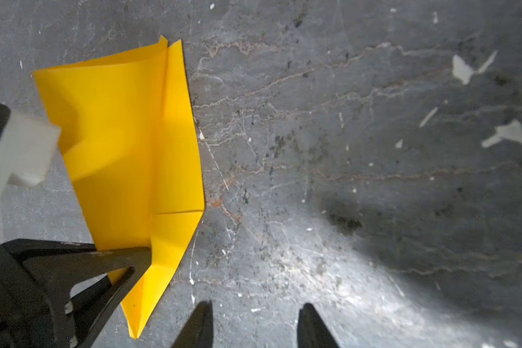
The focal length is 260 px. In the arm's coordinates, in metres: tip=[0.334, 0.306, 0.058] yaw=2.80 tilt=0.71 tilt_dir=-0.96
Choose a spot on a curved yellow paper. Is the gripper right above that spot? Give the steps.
Curved yellow paper: pixel (117, 102)
Where the gripper would land: (303, 265)
Error right in the image ≈ -0.097 m
Error up in the image ≈ 0.080 m
Image right, in the arm's axes = (cos(yaw), sin(yaw)) = (cos(2.80), sin(2.80)) = (-0.942, 0.335)
Image up, in the arm's axes = (-sin(yaw), cos(yaw)) = (-0.335, -0.942)
Move = error right * image right + error up * image up = -0.097 * (-0.942, 0.335) + 0.080 * (-0.335, -0.942) = (0.065, -0.108) m
New position = tip + move = (0.334, 0.306) + (0.065, -0.108) = (0.399, 0.198) m
Length of the move = sqrt(0.065^2 + (-0.108)^2) = 0.126 m
Lined up (within 0.02 m)? 0.126 >= 0.02, so no
